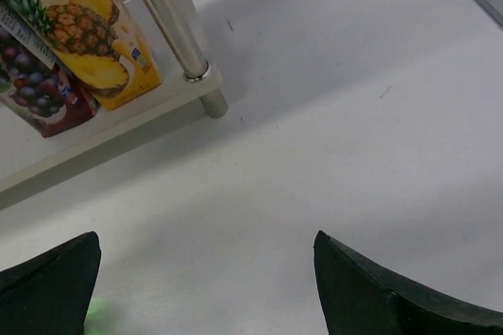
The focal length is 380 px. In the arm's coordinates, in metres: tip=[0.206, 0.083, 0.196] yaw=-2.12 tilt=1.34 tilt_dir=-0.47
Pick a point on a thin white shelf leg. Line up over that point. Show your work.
Thin white shelf leg: pixel (158, 4)
Where the gripper would land: (292, 315)
Offset right in the image ≈ -0.064 m
Offset up in the image ≈ 0.228 m
Image right, in the arm's axes = (cos(yaw), sin(yaw)) = (cos(-2.12), sin(-2.12)) = (-0.522, -0.853)
Image up, in the arm's axes = (-sin(yaw), cos(yaw)) = (0.853, -0.522)
Move = offset right * image right + offset up * image up = -0.064 * (-0.522, -0.853) + 0.228 * (0.853, -0.522) = (0.228, -0.064) m
Goal = tip + move = (0.206, 0.083) + (0.228, -0.064) = (0.434, 0.019) m
Length of the move = sqrt(0.228^2 + (-0.064)^2) = 0.237 m
Lined up before moving (within 0.02 m)? 0.237 >= 0.02, so no
